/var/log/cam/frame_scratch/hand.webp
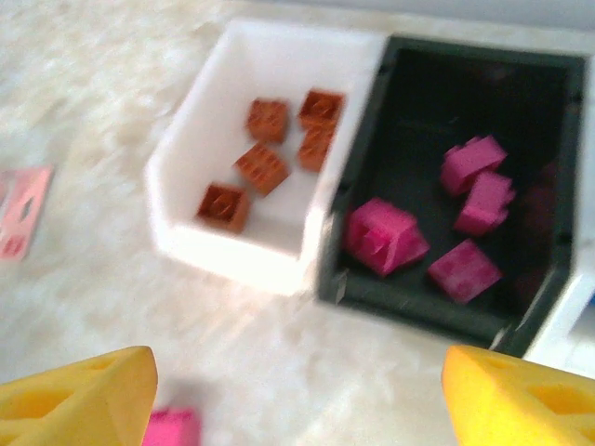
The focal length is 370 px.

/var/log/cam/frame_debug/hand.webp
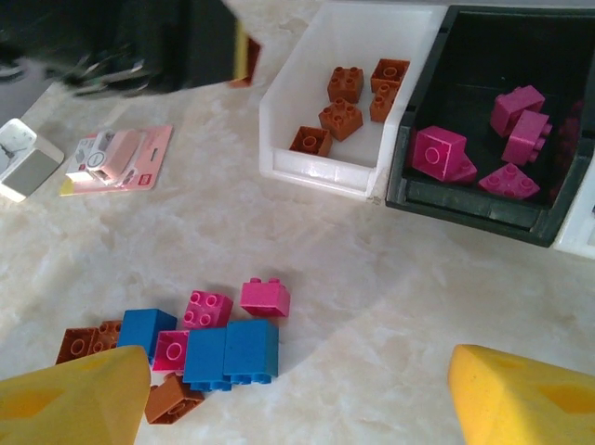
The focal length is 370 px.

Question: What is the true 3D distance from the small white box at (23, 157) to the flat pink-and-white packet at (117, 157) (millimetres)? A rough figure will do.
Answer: 124

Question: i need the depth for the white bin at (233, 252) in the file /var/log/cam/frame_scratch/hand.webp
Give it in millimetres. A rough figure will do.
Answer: 241

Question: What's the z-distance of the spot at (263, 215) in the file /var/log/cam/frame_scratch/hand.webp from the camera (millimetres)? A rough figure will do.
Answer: 293

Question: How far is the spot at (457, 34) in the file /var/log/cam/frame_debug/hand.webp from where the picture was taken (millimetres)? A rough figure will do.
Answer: 316

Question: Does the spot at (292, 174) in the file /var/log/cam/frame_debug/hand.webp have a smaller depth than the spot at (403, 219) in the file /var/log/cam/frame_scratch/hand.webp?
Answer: No.

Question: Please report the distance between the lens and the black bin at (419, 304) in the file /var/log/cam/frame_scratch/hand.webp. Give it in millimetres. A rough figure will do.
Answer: 210

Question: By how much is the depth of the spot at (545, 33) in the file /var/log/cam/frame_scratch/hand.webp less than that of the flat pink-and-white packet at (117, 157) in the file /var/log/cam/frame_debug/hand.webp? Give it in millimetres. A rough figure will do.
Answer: 92

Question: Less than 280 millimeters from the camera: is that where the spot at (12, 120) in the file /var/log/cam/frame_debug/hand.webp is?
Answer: No.

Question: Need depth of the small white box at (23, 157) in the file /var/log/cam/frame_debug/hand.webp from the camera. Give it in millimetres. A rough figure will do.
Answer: 437

